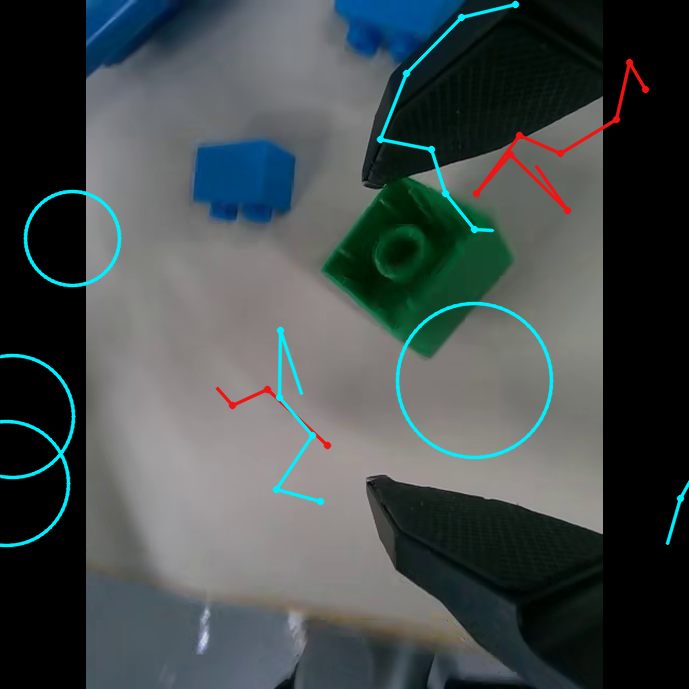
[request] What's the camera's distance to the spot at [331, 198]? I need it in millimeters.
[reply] Close to 133 millimeters.
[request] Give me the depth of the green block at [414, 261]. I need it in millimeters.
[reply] Roughly 106 millimeters from the viewpoint.
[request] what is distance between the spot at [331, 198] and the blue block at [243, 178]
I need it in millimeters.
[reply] Roughly 29 millimeters.
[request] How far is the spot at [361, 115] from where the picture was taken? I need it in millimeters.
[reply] Somewhere near 125 millimeters.
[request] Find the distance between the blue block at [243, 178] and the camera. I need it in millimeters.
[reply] The blue block at [243, 178] sits about 134 millimeters away.
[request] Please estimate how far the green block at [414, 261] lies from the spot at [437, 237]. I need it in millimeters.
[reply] Approximately 9 millimeters.
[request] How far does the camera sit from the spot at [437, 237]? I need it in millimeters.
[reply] Roughly 107 millimeters from the viewpoint.
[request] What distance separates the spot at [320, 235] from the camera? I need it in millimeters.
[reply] 136 millimeters, roughly.
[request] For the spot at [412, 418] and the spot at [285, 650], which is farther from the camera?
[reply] The spot at [285, 650] is further.
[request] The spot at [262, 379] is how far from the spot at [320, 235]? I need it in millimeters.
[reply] They're about 55 millimeters apart.
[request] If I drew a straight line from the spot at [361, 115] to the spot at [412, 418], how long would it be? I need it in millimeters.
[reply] I'd say 90 millimeters.
